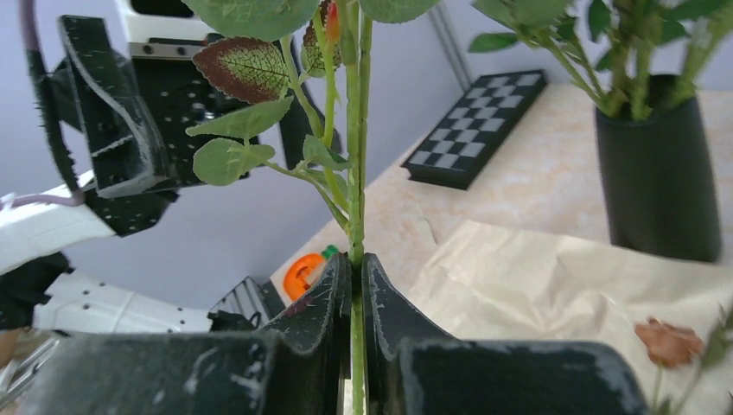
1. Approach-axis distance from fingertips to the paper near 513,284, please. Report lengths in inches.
approximately 6.0 inches
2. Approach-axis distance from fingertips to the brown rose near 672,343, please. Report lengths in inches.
approximately 1.6 inches
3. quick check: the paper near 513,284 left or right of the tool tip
right
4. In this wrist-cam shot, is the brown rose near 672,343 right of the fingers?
yes
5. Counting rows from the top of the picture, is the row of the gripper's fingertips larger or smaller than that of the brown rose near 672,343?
smaller
